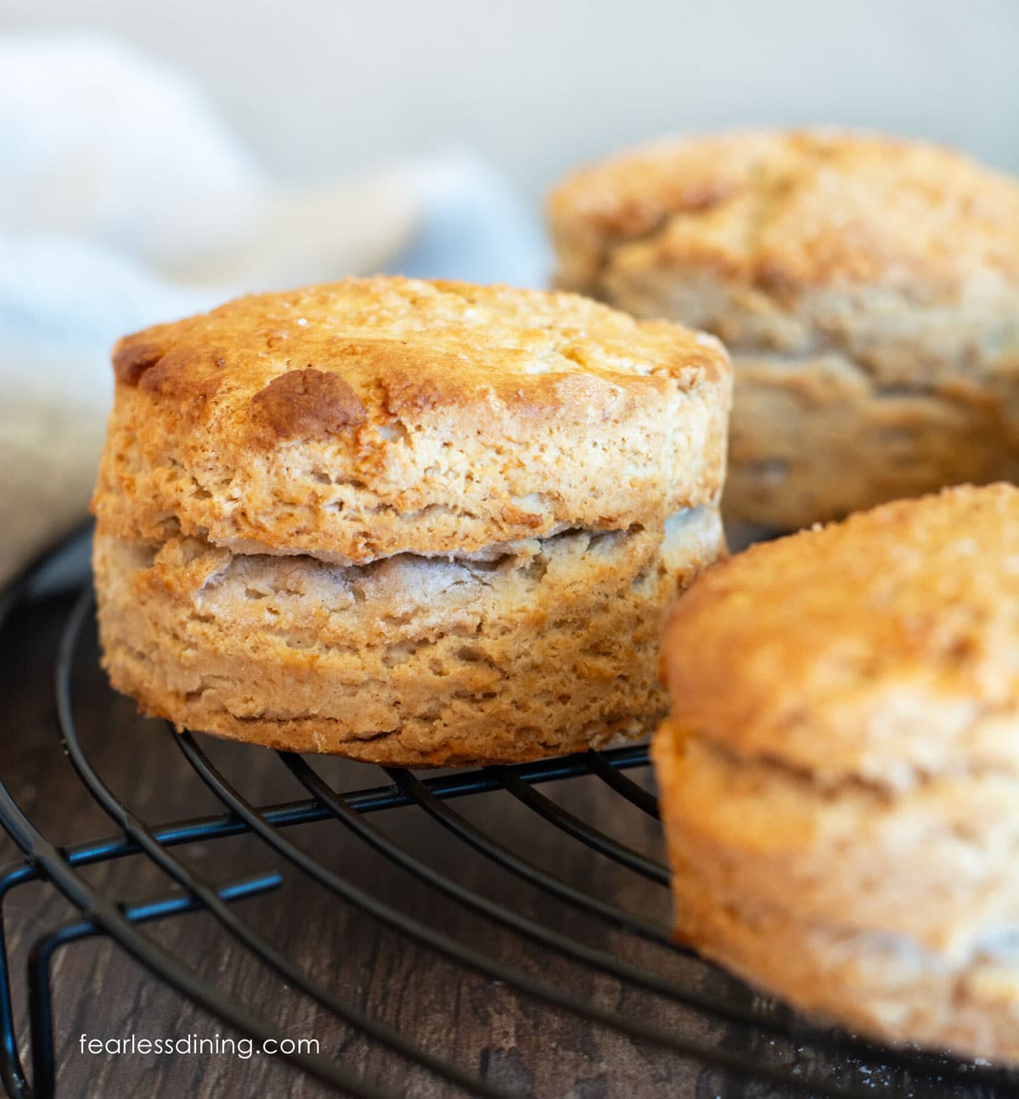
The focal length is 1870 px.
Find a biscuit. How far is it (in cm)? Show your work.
Pixel: (406, 520)
Edge pixels: (93, 550), (717, 489)
Size in the image = √((717 - 93)² + (550 - 489)²) = 627 px
Real size ≈ 6.5 cm
Depth = focal length × real size / size in the image = 1870 × 6.5 / 627 = 19.4 cm
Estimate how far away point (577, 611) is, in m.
0.196
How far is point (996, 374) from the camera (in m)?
0.254
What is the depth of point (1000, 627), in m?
0.157
